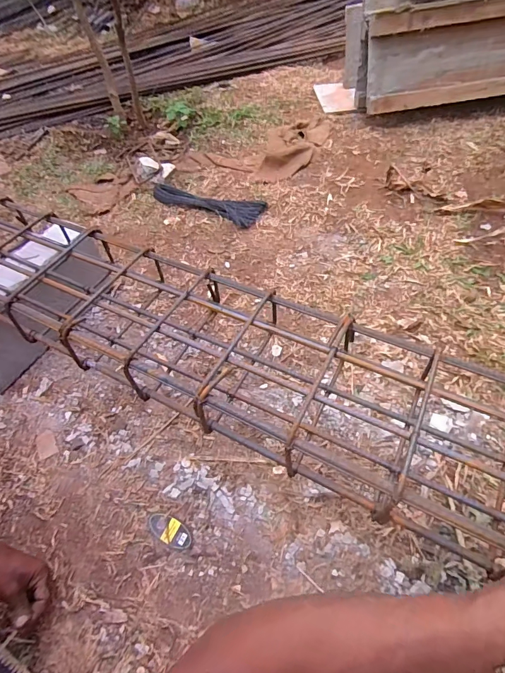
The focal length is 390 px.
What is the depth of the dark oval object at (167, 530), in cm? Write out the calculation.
Endpoints: (149, 519), (191, 543)
True size ≈ 8.8 cm
Size in the image = √((191 − 149)² + (543 − 519)²) = 48 px
Distance from the camera = focal length × true size ÷ size in the image = 390 × 8.8 ÷ 48 = 71.5 cm
